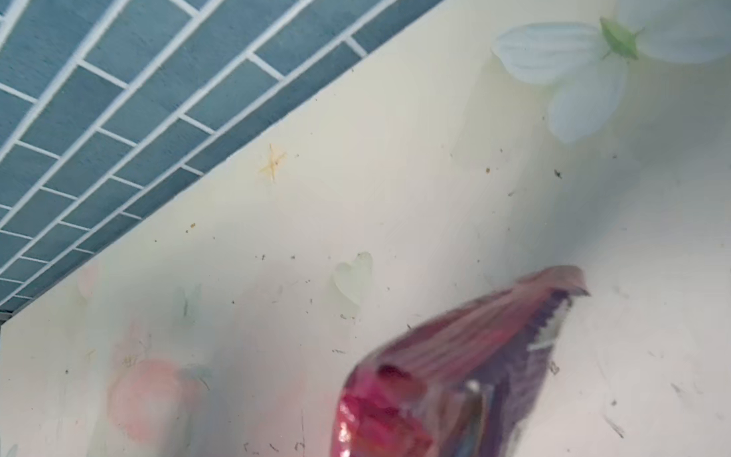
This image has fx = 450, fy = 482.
Judging by eye, pixel 181,394 is 384 mm from the camera.
In this image, the depth of pixel 702,185 is roughly 205 mm.
The range from the camera to pixel 161,186 is 501 mm.
The estimated depth of pixel 174,97 from the camera is 391 mm.
